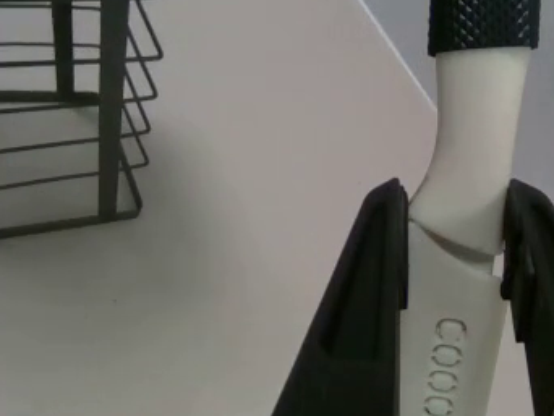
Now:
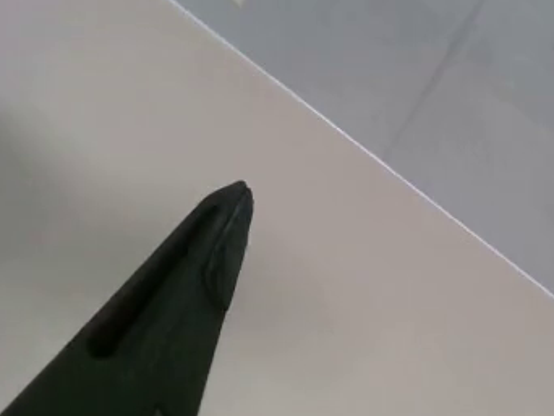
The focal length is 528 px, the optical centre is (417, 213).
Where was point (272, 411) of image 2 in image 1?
out of view
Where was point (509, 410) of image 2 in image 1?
out of view
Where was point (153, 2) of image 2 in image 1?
[370, 39]
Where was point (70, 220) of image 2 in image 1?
[202, 308]
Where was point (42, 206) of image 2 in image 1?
[182, 283]
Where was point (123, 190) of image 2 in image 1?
[268, 279]
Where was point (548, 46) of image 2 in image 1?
out of view
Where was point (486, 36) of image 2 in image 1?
out of view
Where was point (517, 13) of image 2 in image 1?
out of view
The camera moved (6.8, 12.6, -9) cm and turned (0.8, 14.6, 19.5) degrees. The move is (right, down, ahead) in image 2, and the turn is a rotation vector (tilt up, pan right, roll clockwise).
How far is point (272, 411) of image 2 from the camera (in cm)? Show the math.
Same point in image 1: out of view, so can't triangulate
Estimated depth ≈ 38.7 cm
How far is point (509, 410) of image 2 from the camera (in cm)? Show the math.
Same point in image 1: out of view, so can't triangulate
Estimated depth ≈ 49.1 cm
